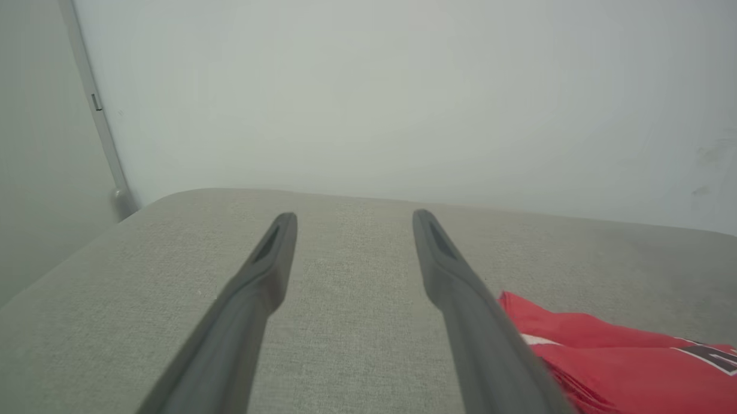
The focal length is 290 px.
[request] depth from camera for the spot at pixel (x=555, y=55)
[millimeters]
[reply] It's roughly 551 mm from the lens.
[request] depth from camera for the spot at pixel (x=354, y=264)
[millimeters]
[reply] It's roughly 339 mm from the lens.
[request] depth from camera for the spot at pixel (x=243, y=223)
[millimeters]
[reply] It's roughly 410 mm from the lens.
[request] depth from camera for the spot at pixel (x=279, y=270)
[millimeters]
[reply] It's roughly 83 mm from the lens.
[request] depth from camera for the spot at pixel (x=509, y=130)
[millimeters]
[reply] It's roughly 623 mm from the lens.
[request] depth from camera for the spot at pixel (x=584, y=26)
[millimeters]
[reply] It's roughly 525 mm from the lens.
